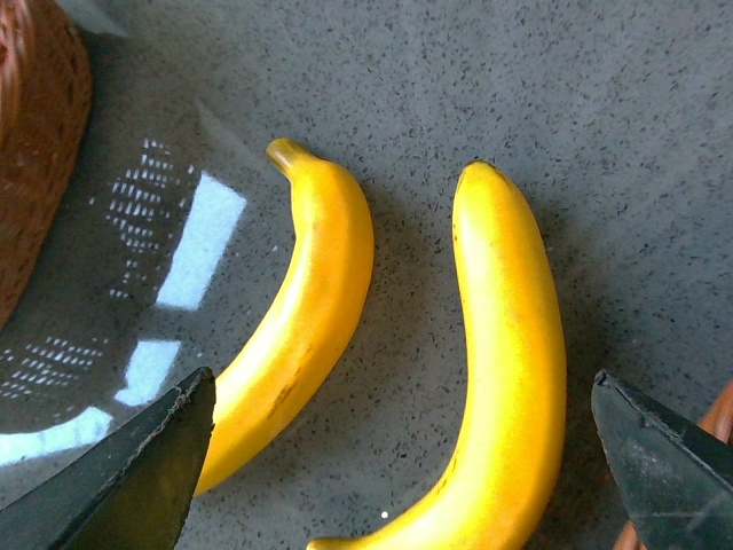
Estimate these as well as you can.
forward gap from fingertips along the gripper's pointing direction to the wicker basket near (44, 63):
17.9 cm
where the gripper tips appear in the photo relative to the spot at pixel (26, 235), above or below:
below
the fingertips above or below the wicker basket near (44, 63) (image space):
below
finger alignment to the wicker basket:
17.4 cm left, 5.0 cm up
